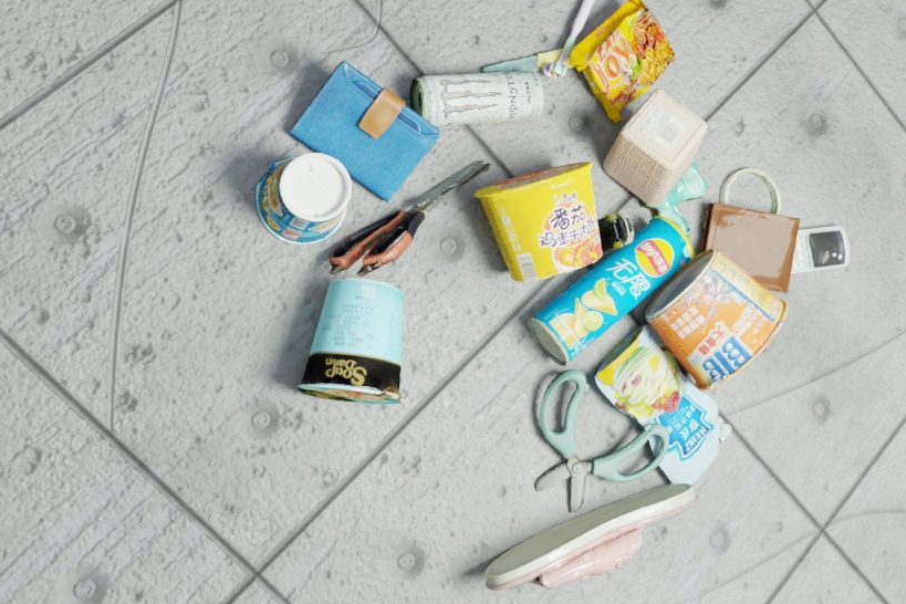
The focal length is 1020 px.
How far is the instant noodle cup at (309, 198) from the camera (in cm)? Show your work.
Edges: (255, 197), (351, 197)
True size across the view: about 10.0 cm
Size in pixels = 351 - 255 = 96 px
Distance from the camera = focal length * true size / size in pixels = 1020 * 10.0 / 96 = 106.2 cm
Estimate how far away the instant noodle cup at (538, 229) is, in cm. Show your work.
Edges: (474, 195), (592, 165)
True size across the view: about 13.9 cm
Size in pixels = sqrt((592 - 474)^2 + (195 - 165)^2) = 122 px
Distance from the camera = focal length * true size / size in pixels = 1020 * 13.9 / 122 = 116.2 cm
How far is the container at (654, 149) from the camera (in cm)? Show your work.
Edges: (686, 108), (625, 188)
True size across the view: about 12.1 cm
Size in pixels = sqrt((686 - 625)^2 + (188 - 108)^2) = 101 px
Distance from the camera = focal length * true size / size in pixels = 1020 * 12.1 / 101 = 122.2 cm
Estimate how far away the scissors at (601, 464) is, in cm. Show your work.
Edges: (537, 393), (653, 471)
True size across the view: about 16.4 cm
Size in pixels = sqrt((653 - 537)^2 + (471 - 393)^2) = 140 px
Distance from the camera = focal length * true size / size in pixels = 1020 * 16.4 / 140 = 119.5 cm
